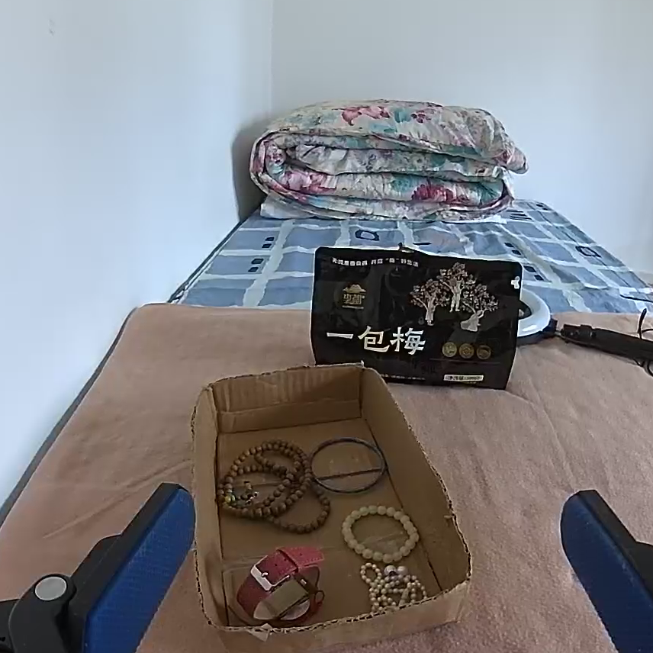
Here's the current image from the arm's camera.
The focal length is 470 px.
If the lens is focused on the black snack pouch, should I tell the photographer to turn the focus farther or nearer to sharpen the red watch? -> nearer
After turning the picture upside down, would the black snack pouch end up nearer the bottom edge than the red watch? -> yes
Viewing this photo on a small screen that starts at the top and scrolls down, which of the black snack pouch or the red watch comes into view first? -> the black snack pouch
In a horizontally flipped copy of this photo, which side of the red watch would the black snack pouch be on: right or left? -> left
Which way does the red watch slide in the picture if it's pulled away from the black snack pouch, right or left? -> left
